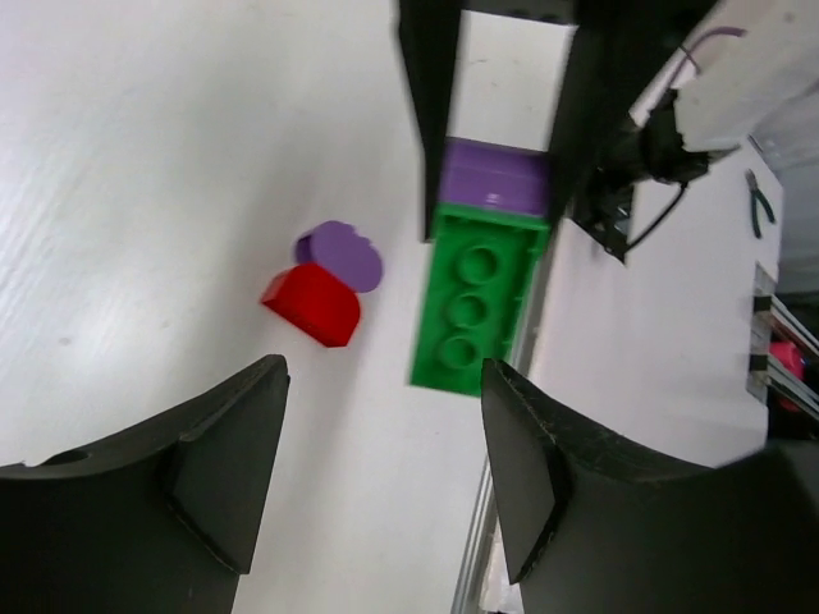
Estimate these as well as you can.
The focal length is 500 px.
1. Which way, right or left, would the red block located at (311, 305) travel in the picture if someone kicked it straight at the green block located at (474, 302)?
Right
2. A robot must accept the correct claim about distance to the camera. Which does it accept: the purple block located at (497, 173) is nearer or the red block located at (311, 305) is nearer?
The purple block is nearer
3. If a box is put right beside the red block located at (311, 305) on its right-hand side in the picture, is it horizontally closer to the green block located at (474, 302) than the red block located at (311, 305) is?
Yes
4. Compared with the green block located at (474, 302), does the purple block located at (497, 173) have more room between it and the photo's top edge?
No
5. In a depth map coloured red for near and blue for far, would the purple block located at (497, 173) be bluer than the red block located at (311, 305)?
No
